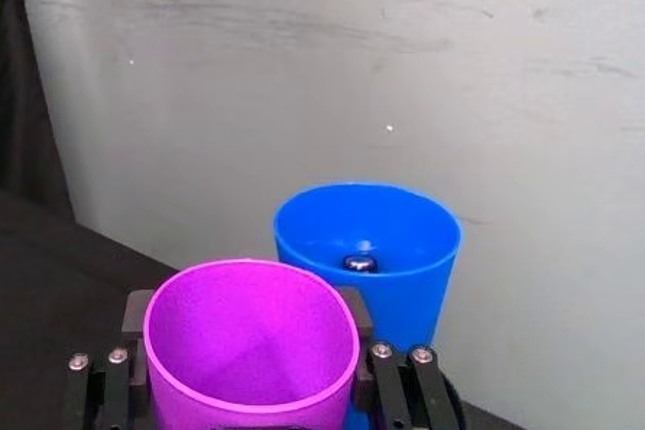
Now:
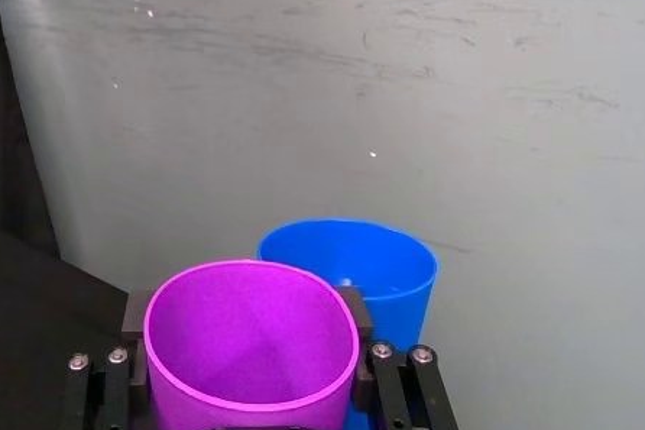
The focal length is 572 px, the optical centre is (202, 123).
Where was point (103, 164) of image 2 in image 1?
[120, 140]
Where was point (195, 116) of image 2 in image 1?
[213, 91]
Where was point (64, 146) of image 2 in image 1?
[81, 123]
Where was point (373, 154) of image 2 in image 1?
[389, 127]
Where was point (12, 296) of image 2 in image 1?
[35, 259]
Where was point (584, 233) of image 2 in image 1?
[601, 205]
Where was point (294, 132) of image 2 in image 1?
[310, 106]
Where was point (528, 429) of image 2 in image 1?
[540, 400]
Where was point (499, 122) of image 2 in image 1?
[517, 94]
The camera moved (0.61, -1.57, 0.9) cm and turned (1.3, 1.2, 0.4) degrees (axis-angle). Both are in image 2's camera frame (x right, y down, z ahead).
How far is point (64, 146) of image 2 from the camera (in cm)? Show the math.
Match in image 1: (81, 123)
Lens distortion: small
Without the rotation = (81, 123) rotated by (-1.3, -1.2, -0.4) degrees = (68, 137)
Disparity in y = 137 - 146 = -9 px, too small to triangulate
Depth ≈ 100.3 cm
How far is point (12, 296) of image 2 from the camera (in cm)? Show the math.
Match in image 1: (35, 259)
Lens distortion: small
Without the rotation = (35, 259) rotated by (-1.3, -1.2, -0.4) degrees = (22, 275)
Disparity in y = 275 - 296 = -21 px
Pixels from centre = 275 - 123 = 152 px
Depth = (focal length · move down - pixels from centre · move ahead) / disparity = (572 · (-1.57) - 152 · 0.9) / (-21) = (-898.04 - 136.8) / (-21) = -1034.84 / (-21) = 49.3 cm
